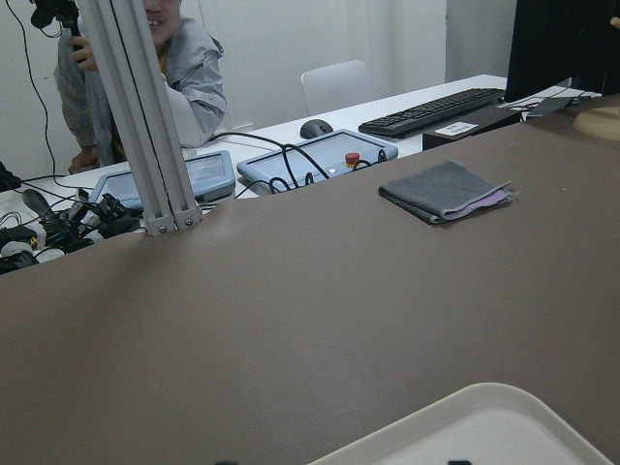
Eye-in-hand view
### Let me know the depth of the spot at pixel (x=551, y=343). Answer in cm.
34.4 cm

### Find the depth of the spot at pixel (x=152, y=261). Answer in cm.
51.7 cm

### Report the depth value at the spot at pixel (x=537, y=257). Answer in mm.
444 mm

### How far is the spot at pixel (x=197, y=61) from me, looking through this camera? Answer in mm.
1219 mm

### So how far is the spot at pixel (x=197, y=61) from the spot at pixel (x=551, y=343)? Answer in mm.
1146 mm

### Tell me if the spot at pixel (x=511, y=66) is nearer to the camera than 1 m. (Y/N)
Y

